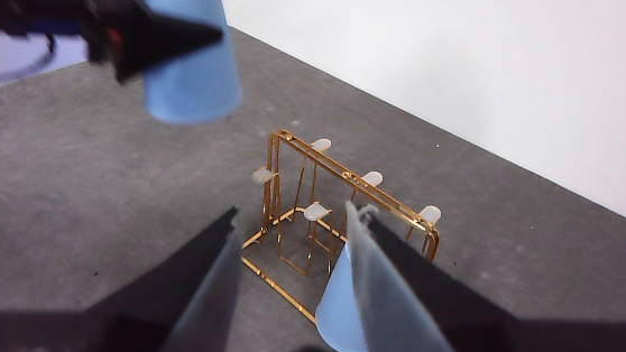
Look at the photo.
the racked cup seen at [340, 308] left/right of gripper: right
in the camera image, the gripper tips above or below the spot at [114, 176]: below
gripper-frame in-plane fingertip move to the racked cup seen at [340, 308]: right by 1.4 in / down by 11.0 in
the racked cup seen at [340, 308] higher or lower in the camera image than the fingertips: lower
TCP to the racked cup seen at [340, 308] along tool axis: 11.5 in
